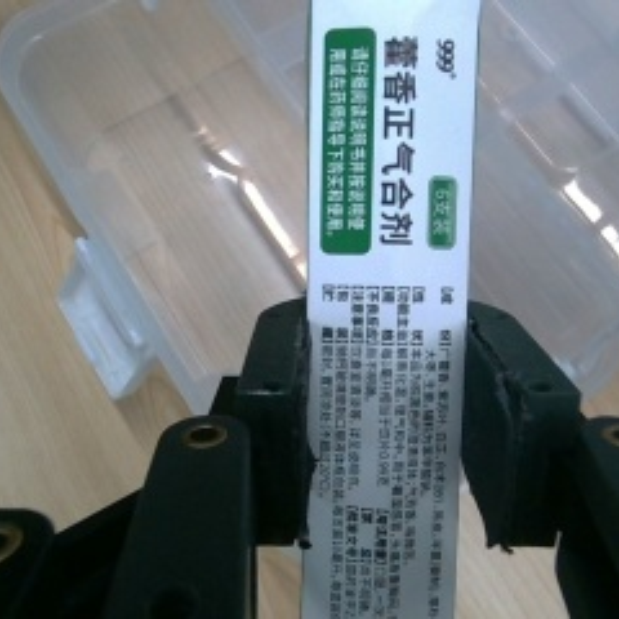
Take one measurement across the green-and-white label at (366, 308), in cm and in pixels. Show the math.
Real span ~ 2.7 cm
Edges: (307, 308), (465, 310)
Span in pixels = sqrt((465 - 307)**2 + (310 - 308)**2) = 158 px
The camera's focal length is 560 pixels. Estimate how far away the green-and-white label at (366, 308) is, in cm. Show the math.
Depth = focal length * real span / span in pixels = 560 * 2.7 / 158 = 9.6 cm
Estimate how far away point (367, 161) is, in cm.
9.4
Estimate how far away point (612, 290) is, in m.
0.364
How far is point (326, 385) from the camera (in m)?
0.098
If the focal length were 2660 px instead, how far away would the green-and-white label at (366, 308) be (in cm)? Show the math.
Depth = focal length * real span / span in pixels = 2660 * 2.7 / 158 = 45.5 cm
